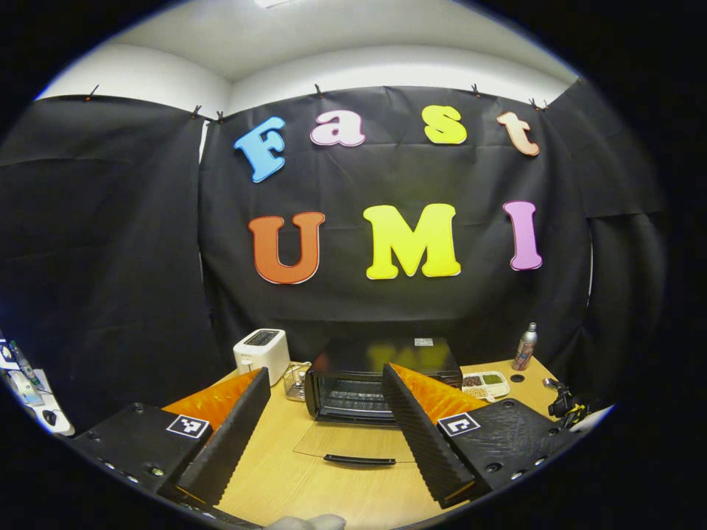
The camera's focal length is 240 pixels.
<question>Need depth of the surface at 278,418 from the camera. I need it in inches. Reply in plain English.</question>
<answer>The estimated depth of the surface at 278,418 from the camera is 17.6 inches.</answer>
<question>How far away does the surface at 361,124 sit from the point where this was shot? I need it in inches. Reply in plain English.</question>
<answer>The camera is separated from the surface at 361,124 by 32.0 inches.</answer>
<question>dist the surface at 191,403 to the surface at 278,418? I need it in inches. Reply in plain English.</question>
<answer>distance from the surface at 191,403 to the surface at 278,418 is roughly 20.7 inches</answer>
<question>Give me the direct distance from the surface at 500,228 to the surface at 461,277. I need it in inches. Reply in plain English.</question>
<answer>The surface at 500,228 and the surface at 461,277 are 10.4 inches apart.</answer>
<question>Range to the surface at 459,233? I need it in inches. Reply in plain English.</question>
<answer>The surface at 459,233 is at a depth of 30.6 inches.</answer>
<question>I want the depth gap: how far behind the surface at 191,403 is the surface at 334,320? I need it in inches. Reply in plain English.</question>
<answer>How much farther the surface at 334,320 is than the surface at 191,403 from the camera: 28.9 inches.</answer>
